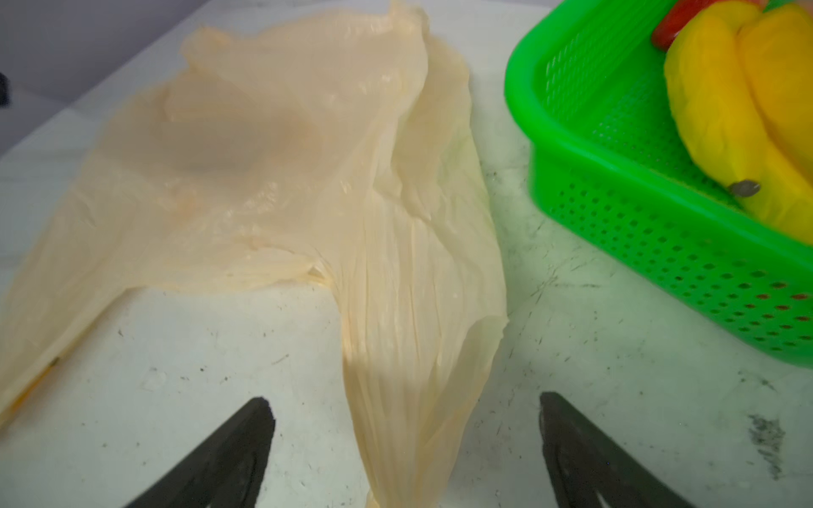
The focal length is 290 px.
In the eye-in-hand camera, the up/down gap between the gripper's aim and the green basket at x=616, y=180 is 0.054 m up.
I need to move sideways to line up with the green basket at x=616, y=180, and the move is 0.098 m to the right.
